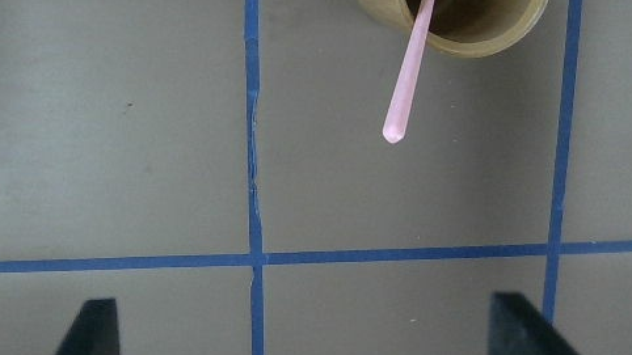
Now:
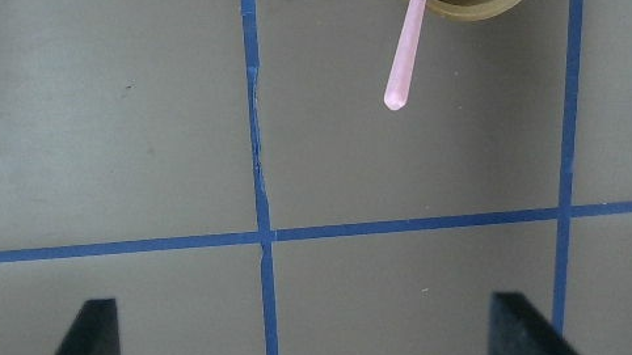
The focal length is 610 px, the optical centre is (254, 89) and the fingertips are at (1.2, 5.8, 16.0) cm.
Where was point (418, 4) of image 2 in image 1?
[419, 39]
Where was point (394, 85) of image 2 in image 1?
[392, 118]
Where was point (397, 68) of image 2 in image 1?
[397, 102]
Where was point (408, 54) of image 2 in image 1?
[407, 88]
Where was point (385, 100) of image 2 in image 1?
[383, 133]
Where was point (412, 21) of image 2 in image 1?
[412, 56]
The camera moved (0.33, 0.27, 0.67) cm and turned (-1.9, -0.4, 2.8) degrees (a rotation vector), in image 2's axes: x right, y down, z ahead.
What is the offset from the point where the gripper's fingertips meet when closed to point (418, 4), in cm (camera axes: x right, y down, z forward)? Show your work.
In image 1: (419, 39)
Lens distortion: small
Corrected for the turn = (419, 39) rotated by (1.9, 0.4, -2.8) degrees = (421, 10)
Parallax in y = 10 - 4 = 6 px, too small to triangulate
Depth ≈ 29.5 cm
Right of the camera = (x - centre x) · depth / focal length = (418 - 254) · 29.5 / 610 = 7.9 cm
Down from the camera = (y - centre y) · depth / focal length = (4 - 89) · 29.5 / 610 = -4.1 cm
From the fingertips = (right, down, depth) - fingertips = (7.9, -4.1, 29.5) - (1.2, 5.8, 16.0) = (6.7, -9.9, 13.5) cm
Is that point where the fingertips would close? no
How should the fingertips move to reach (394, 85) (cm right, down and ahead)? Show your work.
In image 1: (392, 118)
Lens distortion: small
Corrected for the turn = (392, 118) rotated by (1.9, 0.4, -2.8) degrees = (397, 91)
Parallax in y = 91 - 85 = 6 px, too small to triangulate
Depth ≈ 25.3 cm
Right of the camera = (x - centre x) · depth / focal length = (394 - 254) · 25.3 / 610 = 5.8 cm
Down from the camera = (y - centre y) · depth / focal length = (85 - 89) · 25.3 / 610 = -0.2 cm
From the fingertips = (right, down, depth) - fingertips = (5.8, -0.2, 25.3) - (1.2, 5.8, 16.0) = (4.6, -6.0, 9.3) cm
Is that point where the fingertips would close? no
